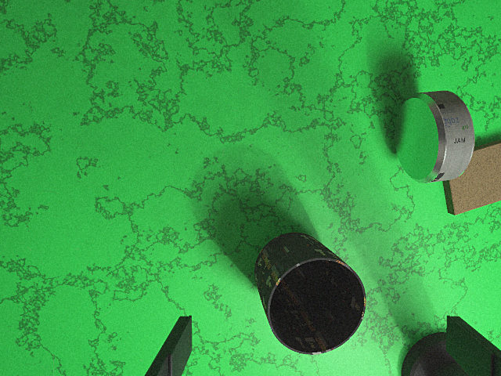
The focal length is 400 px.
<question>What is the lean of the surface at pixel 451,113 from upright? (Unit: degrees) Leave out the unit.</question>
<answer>58</answer>
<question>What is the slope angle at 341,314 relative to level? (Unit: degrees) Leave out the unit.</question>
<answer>89</answer>
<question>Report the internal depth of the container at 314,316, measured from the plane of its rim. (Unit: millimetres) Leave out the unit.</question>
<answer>85</answer>
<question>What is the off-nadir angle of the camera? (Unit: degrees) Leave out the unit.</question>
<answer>12</answer>
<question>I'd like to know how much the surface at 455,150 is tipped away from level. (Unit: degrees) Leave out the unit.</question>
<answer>13</answer>
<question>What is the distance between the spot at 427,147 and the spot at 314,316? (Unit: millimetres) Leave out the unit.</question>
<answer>195</answer>
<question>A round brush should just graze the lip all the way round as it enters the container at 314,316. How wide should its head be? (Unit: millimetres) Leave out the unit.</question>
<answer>83</answer>
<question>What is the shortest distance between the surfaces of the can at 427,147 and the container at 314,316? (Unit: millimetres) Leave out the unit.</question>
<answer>106</answer>
